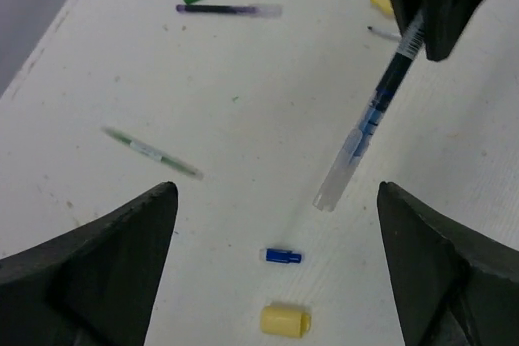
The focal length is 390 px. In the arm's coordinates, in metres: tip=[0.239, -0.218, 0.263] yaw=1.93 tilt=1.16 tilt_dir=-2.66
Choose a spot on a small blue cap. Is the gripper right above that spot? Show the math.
Small blue cap: at (281, 256)
Where the gripper would land: (317, 200)
Error right in the picture ≈ -0.079 m
Error up in the picture ≈ -0.033 m
Picture right, in the arm's axes = (cos(yaw), sin(yaw)) = (cos(1.93), sin(1.93)) = (-0.352, 0.936)
Picture up, in the arm's axes = (-sin(yaw), cos(yaw)) = (-0.936, -0.352)
Move = error right × picture right + error up × picture up = -0.079 × (-0.352, 0.936) + (-0.033) × (-0.936, -0.352) = (0.059, -0.062) m
Target = tip + move = (0.239, -0.218) + (0.059, -0.062) = (0.298, -0.280) m
Length of the move = √(0.059² + (-0.062)²) = 0.086 m
Lined up (within 0.02 m)? 0.086 ≥ 0.02, so no
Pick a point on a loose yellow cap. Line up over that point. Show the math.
Loose yellow cap: at (284, 320)
Where the gripper would land: (317, 200)
Error right in the picture ≈ -0.074 m
Error up in the picture ≈ -0.089 m
Picture right, in the arm's axes = (cos(yaw), sin(yaw)) = (cos(1.93), sin(1.93)) = (-0.352, 0.936)
Picture up, in the arm's axes = (-sin(yaw), cos(yaw)) = (-0.936, -0.352)
Move = error right × picture right + error up × picture up = -0.074 × (-0.352, 0.936) + (-0.089) × (-0.936, -0.352) = (0.109, -0.038) m
Target = tip + move = (0.239, -0.218) + (0.109, -0.038) = (0.348, -0.256) m
Length of the move = √(0.109² + (-0.038)²) = 0.115 m
Lined up already (within 0.02 m)? 0.115 ≥ 0.02, so no
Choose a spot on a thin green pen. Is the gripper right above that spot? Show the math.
Thin green pen: at (153, 152)
Where the gripper would land: (317, 200)
Error right in the picture ≈ -0.240 m
Error up in the picture ≈ 0.081 m
Picture right, in the arm's axes = (cos(yaw), sin(yaw)) = (cos(1.93), sin(1.93)) = (-0.352, 0.936)
Picture up, in the arm's axes = (-sin(yaw), cos(yaw)) = (-0.936, -0.352)
Move = error right × picture right + error up × picture up = -0.240 × (-0.352, 0.936) + 0.081 × (-0.936, -0.352) = (0.009, -0.253) m
Target = tip + move = (0.239, -0.218) + (0.009, -0.253) = (0.248, -0.471) m
Length of the move = √(0.009² + (-0.253)²) = 0.253 m
Lined up (within 0.02 m)? 0.253 ≥ 0.02, so no
